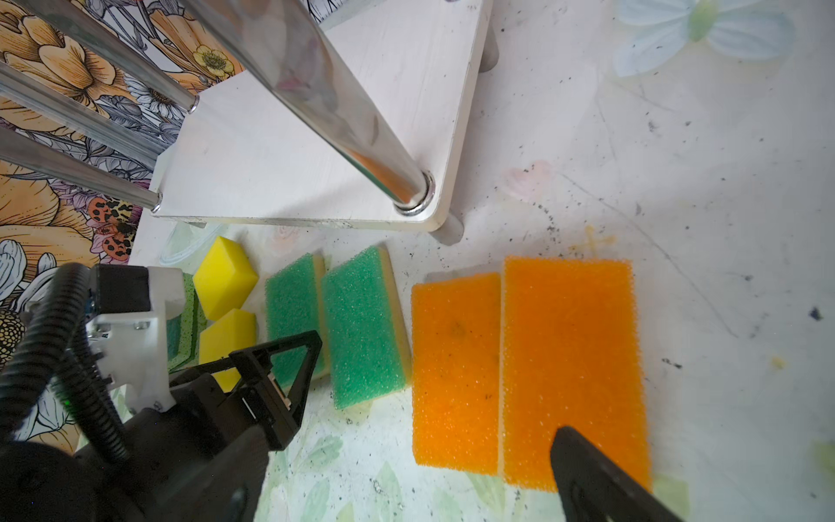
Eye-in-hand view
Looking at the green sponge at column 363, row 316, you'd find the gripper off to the right in this shot.
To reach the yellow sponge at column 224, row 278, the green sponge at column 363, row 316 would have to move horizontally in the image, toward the left.
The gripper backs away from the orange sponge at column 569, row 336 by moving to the left.
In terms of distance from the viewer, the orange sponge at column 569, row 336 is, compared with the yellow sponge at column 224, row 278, closer.
